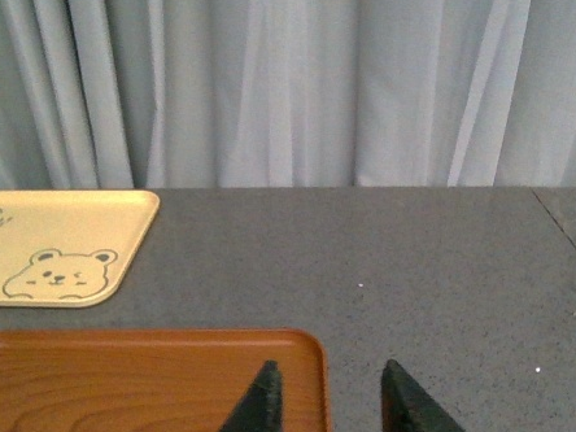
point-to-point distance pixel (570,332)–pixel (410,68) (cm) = 32.6
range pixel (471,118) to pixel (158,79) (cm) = 37.8
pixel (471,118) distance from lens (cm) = 62.9
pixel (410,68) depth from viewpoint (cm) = 59.3
